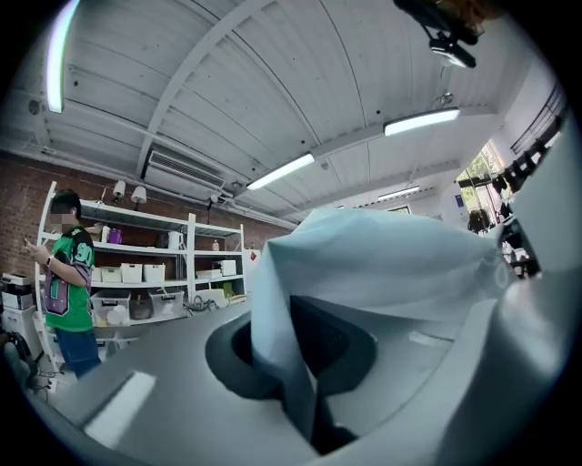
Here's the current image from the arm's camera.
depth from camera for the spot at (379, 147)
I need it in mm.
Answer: 2035 mm
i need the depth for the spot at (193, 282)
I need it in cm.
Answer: 164.6 cm
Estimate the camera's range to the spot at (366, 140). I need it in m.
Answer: 1.620 m
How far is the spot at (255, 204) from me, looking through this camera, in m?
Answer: 3.904 m
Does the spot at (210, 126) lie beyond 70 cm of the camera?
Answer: Yep
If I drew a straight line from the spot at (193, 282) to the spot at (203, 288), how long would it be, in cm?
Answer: 57.6 cm
